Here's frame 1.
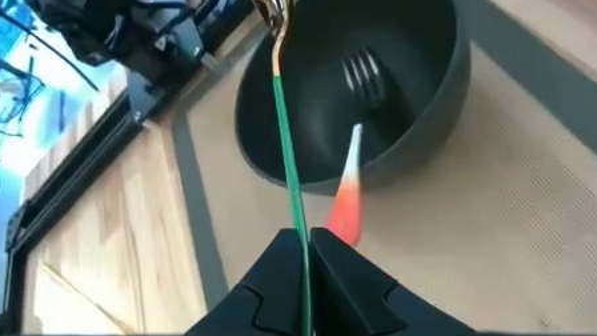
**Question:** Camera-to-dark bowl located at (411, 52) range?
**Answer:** 28.9 cm.

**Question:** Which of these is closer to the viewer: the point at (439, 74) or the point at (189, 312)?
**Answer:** The point at (439, 74).

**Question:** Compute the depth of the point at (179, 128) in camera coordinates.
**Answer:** 47.6 cm.

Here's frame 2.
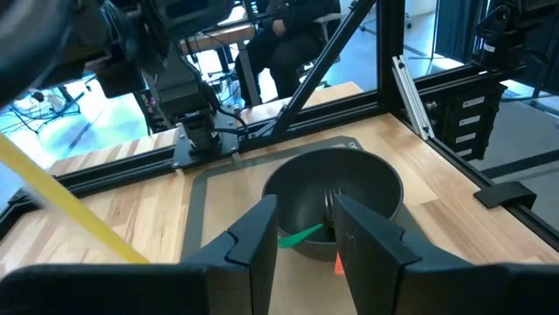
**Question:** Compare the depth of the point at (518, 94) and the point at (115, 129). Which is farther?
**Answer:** The point at (115, 129).

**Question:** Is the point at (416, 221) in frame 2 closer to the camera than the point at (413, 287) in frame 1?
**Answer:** No.

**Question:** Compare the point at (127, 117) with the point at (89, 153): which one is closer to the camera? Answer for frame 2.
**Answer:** The point at (89, 153).

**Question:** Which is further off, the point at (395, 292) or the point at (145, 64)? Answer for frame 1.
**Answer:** The point at (145, 64).

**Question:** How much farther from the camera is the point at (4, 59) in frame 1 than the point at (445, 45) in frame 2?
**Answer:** 127.9 cm.

